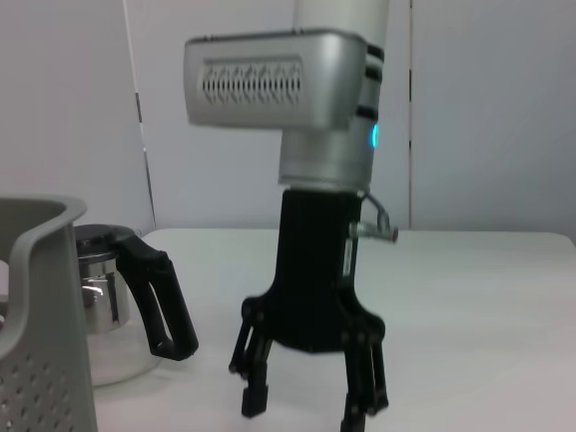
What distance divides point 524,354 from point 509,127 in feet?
1.204

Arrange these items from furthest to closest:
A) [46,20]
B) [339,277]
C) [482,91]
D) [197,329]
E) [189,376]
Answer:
[482,91], [46,20], [197,329], [189,376], [339,277]

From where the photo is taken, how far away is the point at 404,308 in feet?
1.952

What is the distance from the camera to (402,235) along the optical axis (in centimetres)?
80.0

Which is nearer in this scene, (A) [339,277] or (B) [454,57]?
(A) [339,277]

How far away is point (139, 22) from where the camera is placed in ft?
2.704

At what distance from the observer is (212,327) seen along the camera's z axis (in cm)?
58.0

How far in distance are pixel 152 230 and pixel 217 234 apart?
0.123 metres

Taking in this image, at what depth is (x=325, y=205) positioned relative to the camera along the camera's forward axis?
0.326 metres

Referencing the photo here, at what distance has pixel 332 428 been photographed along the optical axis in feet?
1.393

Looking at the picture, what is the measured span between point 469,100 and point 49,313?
2.088 ft

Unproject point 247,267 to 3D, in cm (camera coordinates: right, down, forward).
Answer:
(-4.9, 6.2, 72.5)

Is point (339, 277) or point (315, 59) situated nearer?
point (315, 59)

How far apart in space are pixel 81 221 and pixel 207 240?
0.172m

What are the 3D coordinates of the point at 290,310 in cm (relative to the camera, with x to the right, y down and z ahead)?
(0.2, 5.4, 34.3)

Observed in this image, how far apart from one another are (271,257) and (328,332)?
42.2 cm

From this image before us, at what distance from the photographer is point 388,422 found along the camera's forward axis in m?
0.427

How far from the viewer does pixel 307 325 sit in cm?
33.9

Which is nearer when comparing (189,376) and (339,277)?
(339,277)

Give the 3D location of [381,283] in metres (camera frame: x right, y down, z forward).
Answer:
(0.101, 0.073, 0.657)

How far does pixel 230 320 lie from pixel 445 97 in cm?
40.9

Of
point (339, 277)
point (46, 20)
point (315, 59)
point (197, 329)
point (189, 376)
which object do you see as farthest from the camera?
point (46, 20)

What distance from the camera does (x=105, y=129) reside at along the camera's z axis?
0.786 metres
